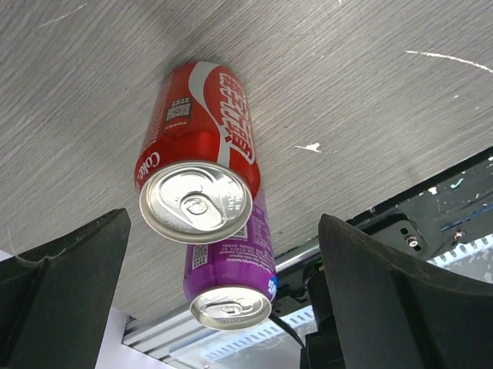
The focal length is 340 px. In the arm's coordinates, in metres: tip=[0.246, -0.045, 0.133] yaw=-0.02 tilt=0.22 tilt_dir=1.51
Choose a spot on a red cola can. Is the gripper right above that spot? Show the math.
Red cola can: at (196, 172)
Where the gripper would land: (222, 191)
Gap right in the picture ≈ -0.011 m
Gap up in the picture ≈ 0.012 m
Picture right, in the arm's axes = (cos(yaw), sin(yaw)) = (cos(-0.02), sin(-0.02)) = (1.000, -0.020)
Picture up, in the arm's axes = (-sin(yaw), cos(yaw)) = (0.020, 1.000)
Move = gap right × picture right + gap up × picture up = -0.011 × (1.000, -0.020) + 0.012 × (0.020, 1.000) = (-0.011, 0.012) m
Goal = tip + move = (0.246, -0.045) + (-0.011, 0.012) = (0.235, -0.033) m
Length of the move = √((-0.011)² + 0.012²) = 0.016 m
Lined up (within 0.02 m)? 0.016 < 0.02, so yes
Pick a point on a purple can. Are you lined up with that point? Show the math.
Purple can: at (230, 280)
Where the gripper would land: (222, 191)
Gap right in the picture ≈ 0.006 m
Gap up in the picture ≈ -0.077 m
Picture right, in the arm's axes = (cos(yaw), sin(yaw)) = (cos(-0.02), sin(-0.02)) = (1.000, -0.020)
Picture up, in the arm's axes = (-sin(yaw), cos(yaw)) = (0.020, 1.000)
Move = gap right × picture right + gap up × picture up = 0.006 × (1.000, -0.020) + (-0.077) × (0.020, 1.000) = (0.004, -0.077) m
Goal = tip + move = (0.246, -0.045) + (0.004, -0.077) = (0.250, -0.122) m
Length of the move = √(0.004² + (-0.077)²) = 0.077 m
Lined up (within 0.02 m)? 0.077 ≥ 0.02, so no
